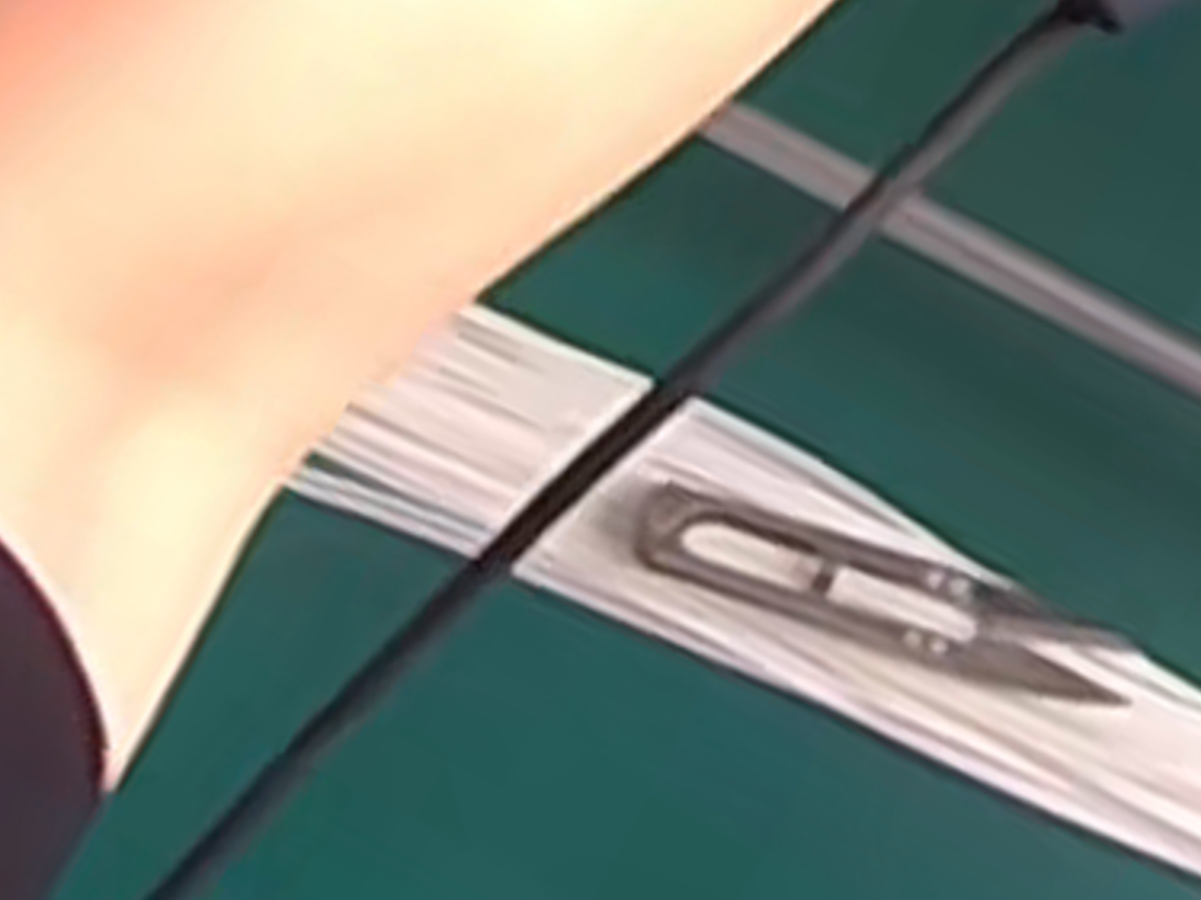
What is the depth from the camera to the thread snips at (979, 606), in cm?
50.1
